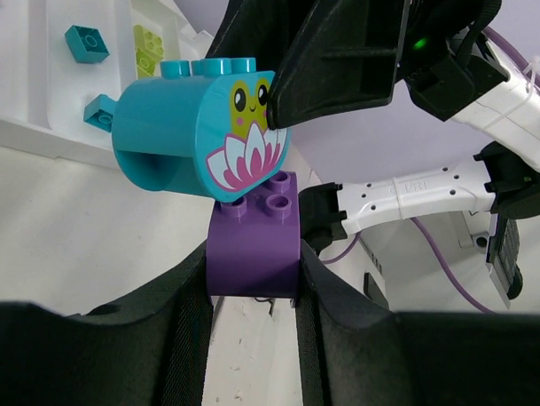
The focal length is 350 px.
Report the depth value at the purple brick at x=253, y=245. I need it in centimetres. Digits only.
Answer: 12.1
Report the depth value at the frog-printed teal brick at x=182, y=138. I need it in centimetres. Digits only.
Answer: 9.4
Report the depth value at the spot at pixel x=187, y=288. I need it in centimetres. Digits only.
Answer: 9.3
